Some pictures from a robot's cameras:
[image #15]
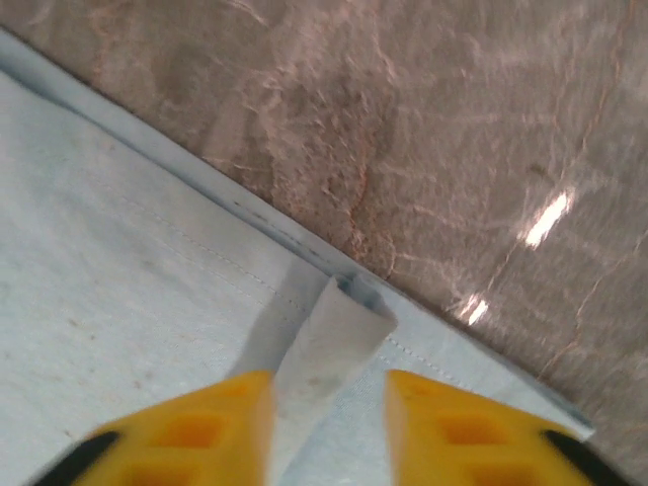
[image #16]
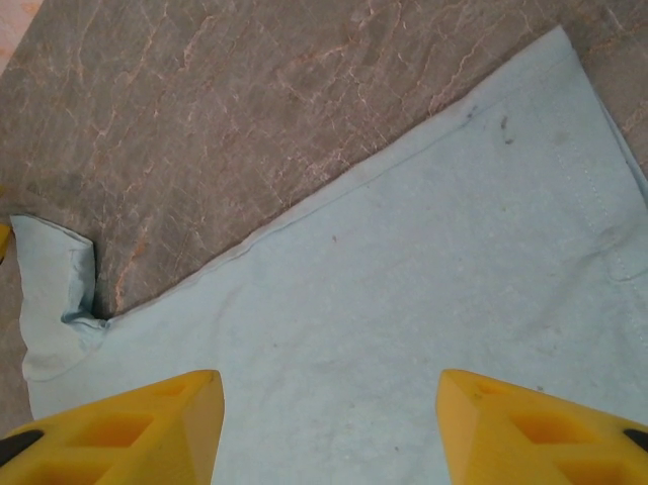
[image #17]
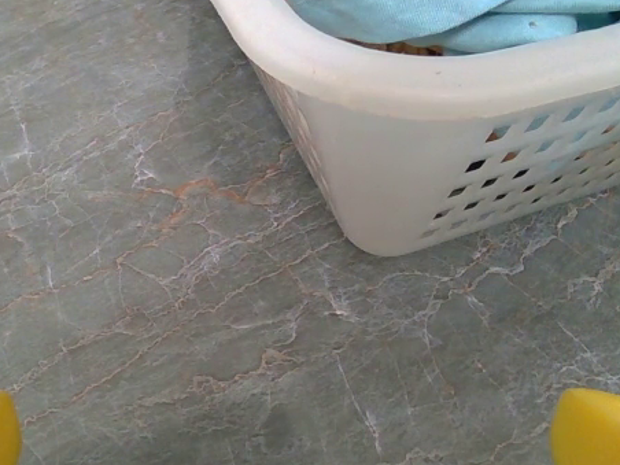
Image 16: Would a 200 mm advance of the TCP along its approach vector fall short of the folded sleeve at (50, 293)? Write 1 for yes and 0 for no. 1
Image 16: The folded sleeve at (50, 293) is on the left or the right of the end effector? Left
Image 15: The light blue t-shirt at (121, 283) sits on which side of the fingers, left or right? Left
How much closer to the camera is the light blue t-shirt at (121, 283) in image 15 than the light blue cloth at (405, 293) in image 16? 85 mm
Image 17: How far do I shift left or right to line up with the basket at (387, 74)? 17 mm right
